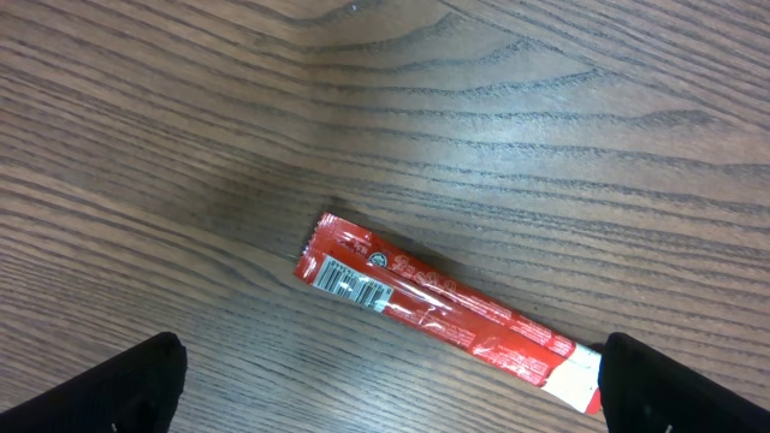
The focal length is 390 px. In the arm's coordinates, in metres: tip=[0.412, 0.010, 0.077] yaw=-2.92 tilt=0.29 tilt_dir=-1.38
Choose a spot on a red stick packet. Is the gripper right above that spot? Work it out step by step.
Red stick packet: pixel (335, 268)
Spot straight below the gripper: (382, 268)
Offset right in the image ≈ -0.021 m
Offset up in the image ≈ 0.000 m
Image right, in the arm's axes = (cos(yaw), sin(yaw)) = (cos(-2.92), sin(-2.92)) = (-0.976, -0.220)
Image up, in the arm's axes = (-sin(yaw), cos(yaw)) = (0.220, -0.976)
Move = offset right × image right + offset up × image up = -0.021 × (-0.976, -0.220) + 0.000 × (0.220, -0.976) = (0.020, 0.005) m
Goal = tip + move = (0.412, 0.010) + (0.020, 0.005) = (0.432, 0.015) m
Length of the move = √(0.020² + 0.005²) = 0.021 m
Lined up (within 0.02 m)? 0.021 ≥ 0.02, so no
